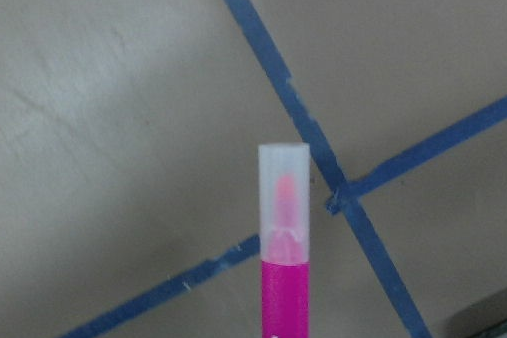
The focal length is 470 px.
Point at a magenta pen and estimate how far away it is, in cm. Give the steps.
Pixel: (284, 162)
Edges: (262, 294), (308, 294)
Size in pixels = 308 - 262 = 46 px
Actual size ≈ 1.4 cm
Distance from the camera = focal length · actual size / size in pixels = 470 · 1.4 / 46 = 14.3 cm
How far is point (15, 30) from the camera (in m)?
0.215
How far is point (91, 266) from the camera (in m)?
0.246
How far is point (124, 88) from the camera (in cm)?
22.3
